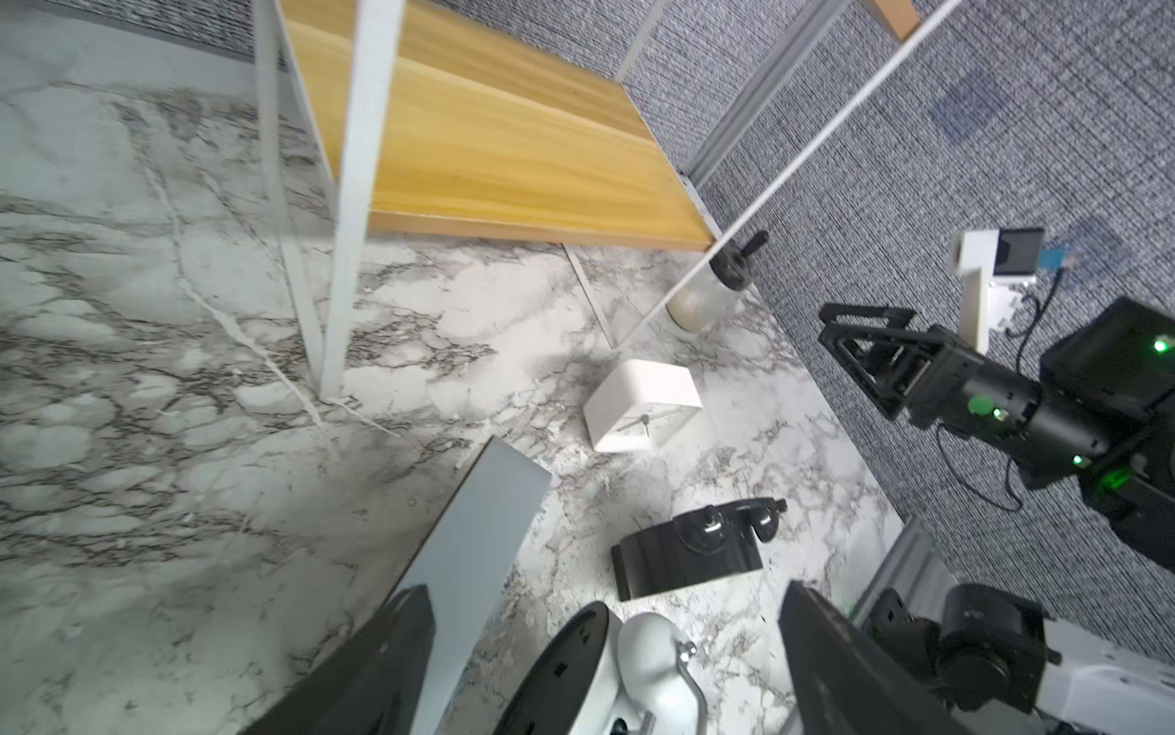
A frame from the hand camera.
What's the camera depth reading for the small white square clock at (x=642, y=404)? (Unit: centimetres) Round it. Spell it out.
thirty-three centimetres
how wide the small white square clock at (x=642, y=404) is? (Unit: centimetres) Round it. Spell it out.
ten centimetres
